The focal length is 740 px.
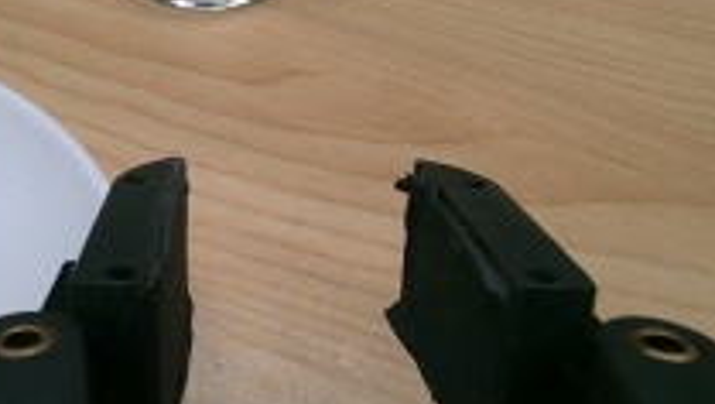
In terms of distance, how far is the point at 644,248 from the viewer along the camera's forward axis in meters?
0.171

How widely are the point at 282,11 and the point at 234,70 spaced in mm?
33

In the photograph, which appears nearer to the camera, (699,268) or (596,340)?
(596,340)

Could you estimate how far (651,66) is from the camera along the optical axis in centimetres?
22.0

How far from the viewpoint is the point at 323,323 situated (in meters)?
0.147

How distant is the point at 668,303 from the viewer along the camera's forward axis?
6.31 inches

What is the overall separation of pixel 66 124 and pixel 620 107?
0.143 m

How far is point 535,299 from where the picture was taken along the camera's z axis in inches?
2.99

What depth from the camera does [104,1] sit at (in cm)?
22.3

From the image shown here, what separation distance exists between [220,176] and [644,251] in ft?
0.309

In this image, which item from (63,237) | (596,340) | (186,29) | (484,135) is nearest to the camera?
(596,340)

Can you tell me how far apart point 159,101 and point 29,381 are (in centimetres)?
13.8

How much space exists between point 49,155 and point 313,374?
2.66 inches

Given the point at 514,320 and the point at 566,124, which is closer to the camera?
the point at 514,320

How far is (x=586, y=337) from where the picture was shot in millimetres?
78

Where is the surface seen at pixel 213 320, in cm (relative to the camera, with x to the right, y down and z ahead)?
(-2.9, 2.3, 14.5)

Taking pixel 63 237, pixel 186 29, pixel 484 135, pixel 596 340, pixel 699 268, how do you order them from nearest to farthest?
pixel 596 340 → pixel 63 237 → pixel 699 268 → pixel 484 135 → pixel 186 29

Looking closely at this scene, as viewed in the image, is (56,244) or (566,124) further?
(566,124)

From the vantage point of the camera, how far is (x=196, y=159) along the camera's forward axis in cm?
17.7

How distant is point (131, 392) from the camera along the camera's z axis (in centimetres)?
7.5

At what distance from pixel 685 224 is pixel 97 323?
0.144m

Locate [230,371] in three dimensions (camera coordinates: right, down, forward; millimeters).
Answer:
(-24, 32, 137)

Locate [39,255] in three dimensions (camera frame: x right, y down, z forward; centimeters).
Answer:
(-6.2, 1.0, 13.8)
